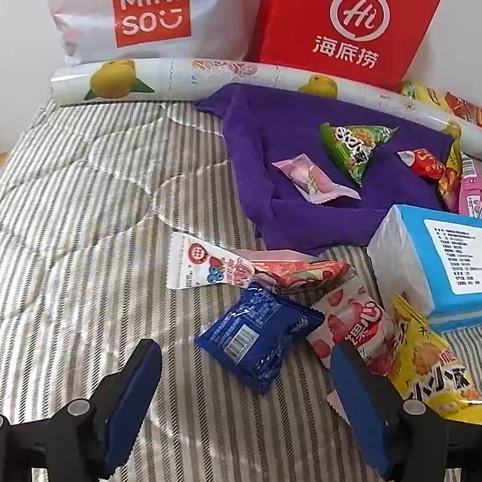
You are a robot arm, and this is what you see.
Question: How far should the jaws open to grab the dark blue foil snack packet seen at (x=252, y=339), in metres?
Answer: 0.056 m

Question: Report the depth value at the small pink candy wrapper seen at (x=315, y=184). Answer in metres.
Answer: 0.242 m

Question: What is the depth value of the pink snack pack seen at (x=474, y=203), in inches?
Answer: 10.2 in

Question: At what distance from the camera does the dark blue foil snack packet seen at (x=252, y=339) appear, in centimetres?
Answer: 18.1 cm

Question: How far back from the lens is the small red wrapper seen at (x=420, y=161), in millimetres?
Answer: 338 mm

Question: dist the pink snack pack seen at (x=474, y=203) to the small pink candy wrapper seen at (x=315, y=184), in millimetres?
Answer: 183 mm

